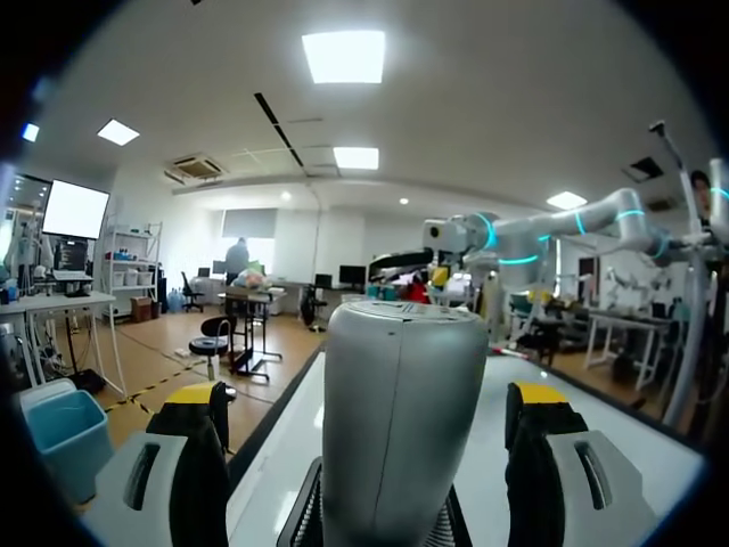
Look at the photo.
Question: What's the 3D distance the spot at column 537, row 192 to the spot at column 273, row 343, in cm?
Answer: 482

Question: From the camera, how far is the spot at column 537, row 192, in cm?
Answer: 314

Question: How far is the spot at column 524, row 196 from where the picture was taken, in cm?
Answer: 346

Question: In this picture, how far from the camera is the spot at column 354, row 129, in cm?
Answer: 237

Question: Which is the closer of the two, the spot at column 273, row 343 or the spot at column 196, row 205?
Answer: spot at column 273, row 343

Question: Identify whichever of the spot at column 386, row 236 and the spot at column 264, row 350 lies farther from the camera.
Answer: spot at column 386, row 236

